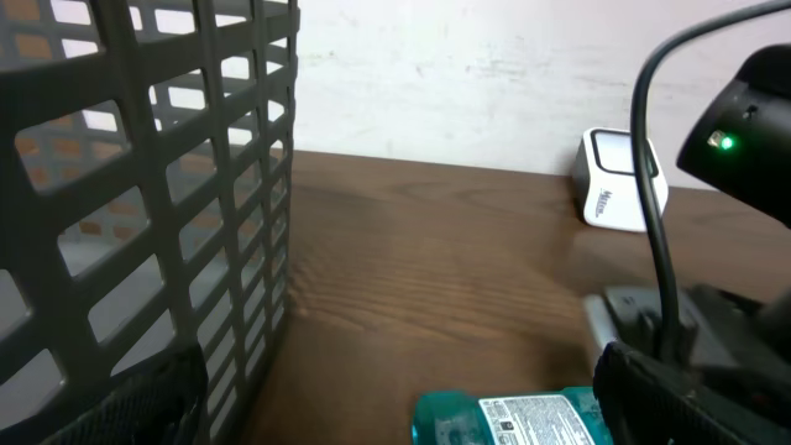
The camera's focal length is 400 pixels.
<question>What is the current distance between the fingertips and the packet at (x=519, y=418)?
Options: 2.9 centimetres | 5.2 centimetres | 9.3 centimetres | 16.4 centimetres</question>
<answer>16.4 centimetres</answer>
<question>From the tips of the fingers, how far forward along the approach axis is the scanner at (x=623, y=182)?
Options: 16.4 centimetres | 34.9 centimetres</question>
<answer>34.9 centimetres</answer>
<question>Does reaching the scanner at (x=623, y=182) mean moving the hand left or right?
Options: right | left</question>
<answer>right</answer>
